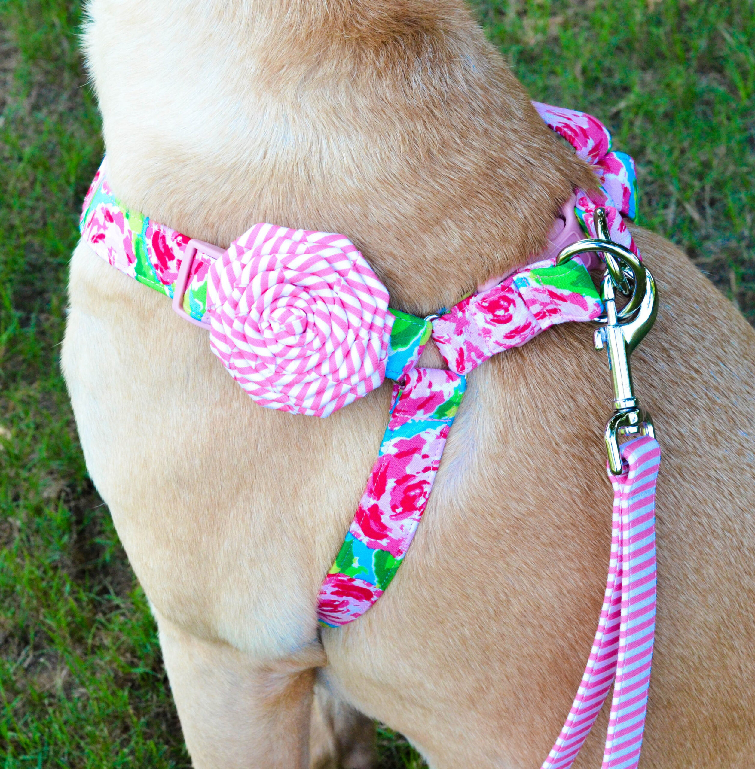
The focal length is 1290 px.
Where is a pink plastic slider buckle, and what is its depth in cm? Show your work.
Pixel: (187, 271)
Endpoints: (181, 317), (201, 241)
Size in pixels = √((201 − 181)² + (317 − 241)²) = 79 px
Actual size ≈ 2.7 cm
Distance = focal length × actual size ÷ size in pixels = 1290 × 2.7 ÷ 79 = 44.1 cm
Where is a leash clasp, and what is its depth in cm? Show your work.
Pixel: (620, 331)
Endpoints: (602, 208), (620, 474)
Size in pixels = √((620 − 602)² + (474 − 208)²) = 267 px
Actual size ≈ 8.6 cm
Distance = focal length × actual size ÷ size in pixels = 1290 × 8.6 ÷ 267 = 41.6 cm
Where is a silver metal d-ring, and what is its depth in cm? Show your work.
Pixel: (622, 258)
Endpoints: (577, 241), (644, 293)
Size in pixels = √((644 − 577)² + (293 − 241)²) = 85 px
Actual size ≈ 2.8 cm
Distance = focal length × actual size ÷ size in pixels = 1290 × 2.8 ÷ 85 = 42.5 cm
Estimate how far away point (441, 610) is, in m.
0.447
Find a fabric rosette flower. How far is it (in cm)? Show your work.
Pixel: (299, 319)
Endpoints: (235, 241), (362, 394)
Size in pixels = √((362 − 235)² + (394 − 241)²) = 199 px
Actual size ≈ 6.4 cm
Distance = focal length × actual size ÷ size in pixels = 1290 × 6.4 ÷ 199 = 41.5 cm
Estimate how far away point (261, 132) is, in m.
0.440
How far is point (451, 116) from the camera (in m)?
0.443
